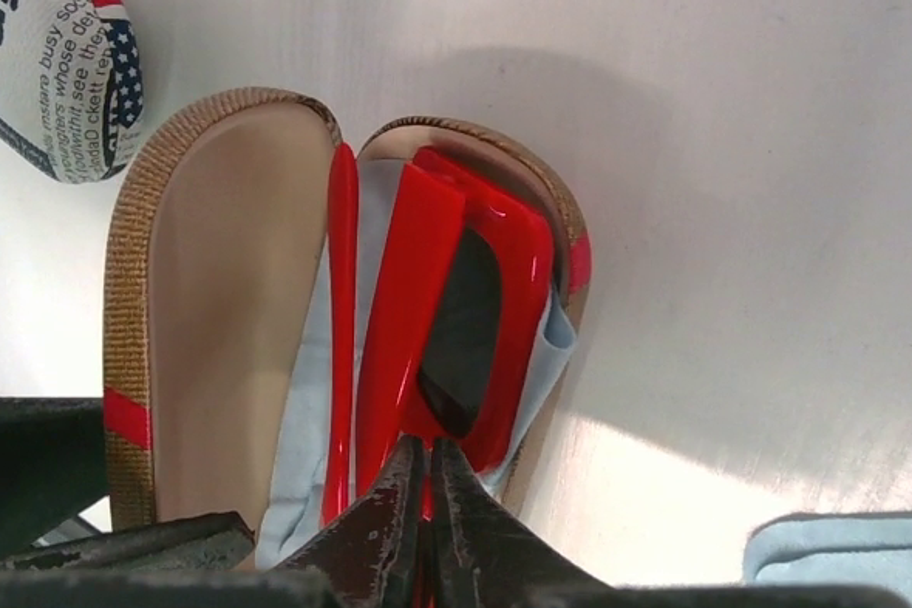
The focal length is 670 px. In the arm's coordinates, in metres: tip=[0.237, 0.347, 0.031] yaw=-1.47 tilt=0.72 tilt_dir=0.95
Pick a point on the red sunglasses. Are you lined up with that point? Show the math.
Red sunglasses: pixel (415, 294)
Going straight down, the gripper lands at: (480, 404)
Offset right in the image ≈ 0.005 m (measured in the arm's xy plane; from this camera angle, the point appears left of the landing spot)
Offset up in the image ≈ 0.041 m
Image right, in the arm's axes = (cos(yaw), sin(yaw)) = (cos(-1.47), sin(-1.47)) = (0.101, -0.995)
Image up, in the arm's axes = (-sin(yaw), cos(yaw)) = (0.995, 0.101)
Move = offset right * image right + offset up * image up = 0.005 * (0.101, -0.995) + 0.041 * (0.995, 0.101) = (0.041, -0.001) m
Goal = tip + move = (0.237, 0.347) + (0.041, -0.001) = (0.278, 0.346) m
Distance to move = sqrt(0.041^2 + (-0.001)^2) = 0.041 m
Lined up (within 0.02 m)? 0.041 >= 0.02, so no
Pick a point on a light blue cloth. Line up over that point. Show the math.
Light blue cloth: pixel (306, 418)
Going straight down, the gripper lands at: (480, 404)
Offset right in the image ≈ -0.033 m
Offset up in the image ≈ -0.001 m
Image right, in the arm's axes = (cos(yaw), sin(yaw)) = (cos(-1.47), sin(-1.47)) = (0.101, -0.995)
Image up, in the arm's axes = (-sin(yaw), cos(yaw)) = (0.995, 0.101)
Move = offset right * image right + offset up * image up = -0.033 * (0.101, -0.995) + (-0.001) * (0.995, 0.101) = (-0.004, 0.033) m
Goal = tip + move = (0.237, 0.347) + (-0.004, 0.033) = (0.233, 0.380) m
Distance to move = sqrt((-0.004)^2 + 0.033^2) = 0.033 m
Lined up before moving (within 0.02 m)? 0.033 >= 0.02, so no
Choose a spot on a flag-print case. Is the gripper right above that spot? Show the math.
Flag-print case: pixel (36, 62)
Going straight down, the gripper lands at: (480, 404)
Offset right in the image ≈ -0.109 m
Offset up in the image ≈ 0.079 m
Image right, in the arm's axes = (cos(yaw), sin(yaw)) = (cos(-1.47), sin(-1.47)) = (0.101, -0.995)
Image up, in the arm's axes = (-sin(yaw), cos(yaw)) = (0.995, 0.101)
Move = offset right * image right + offset up * image up = -0.109 * (0.101, -0.995) + 0.079 * (0.995, 0.101) = (0.068, 0.116) m
Goal = tip + move = (0.237, 0.347) + (0.068, 0.116) = (0.305, 0.463) m
Distance to move = sqrt(0.068^2 + 0.116^2) = 0.134 m
Lined up (within 0.02 m)? 0.134 >= 0.02, so no
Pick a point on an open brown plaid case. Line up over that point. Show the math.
Open brown plaid case: pixel (221, 294)
Going straight down, the gripper lands at: (480, 404)
Offset right in the image ≈ -0.029 m
Offset up in the image ≈ 0.038 m
Image right, in the arm's axes = (cos(yaw), sin(yaw)) = (cos(-1.47), sin(-1.47)) = (0.101, -0.995)
Image up, in the arm's axes = (-sin(yaw), cos(yaw)) = (0.995, 0.101)
Move = offset right * image right + offset up * image up = -0.029 * (0.101, -0.995) + 0.038 * (0.995, 0.101) = (0.035, 0.033) m
Goal = tip + move = (0.237, 0.347) + (0.035, 0.033) = (0.272, 0.380) m
Distance to move = sqrt(0.035^2 + 0.033^2) = 0.048 m
Lined up before moving (within 0.02 m)? 0.048 >= 0.02, so no
